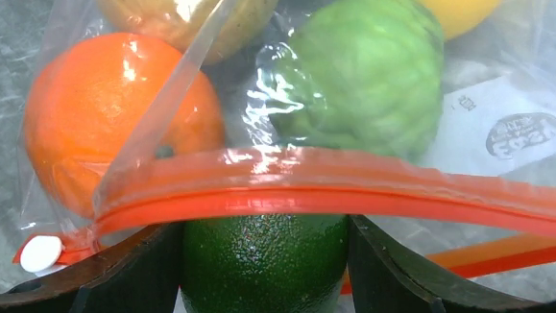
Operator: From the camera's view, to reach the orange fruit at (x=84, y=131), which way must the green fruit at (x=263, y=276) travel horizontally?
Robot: Left.
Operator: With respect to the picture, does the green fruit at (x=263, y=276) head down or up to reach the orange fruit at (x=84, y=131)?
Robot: Up.
